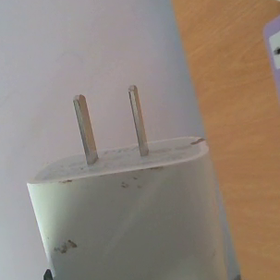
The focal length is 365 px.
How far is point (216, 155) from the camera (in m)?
0.591
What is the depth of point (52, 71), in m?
0.584
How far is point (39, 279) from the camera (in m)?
0.577
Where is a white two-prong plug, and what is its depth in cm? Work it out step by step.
Pixel: (131, 242)
Endpoints: (40, 233), (216, 200)
Size in pixels = sqrt((216 - 40)^2 + (233 - 200)^2) = 179 px
Actual size ≈ 4.1 cm
Distance from the camera = focal length * actual size / size in pixels = 365 * 4.1 / 179 = 8.4 cm
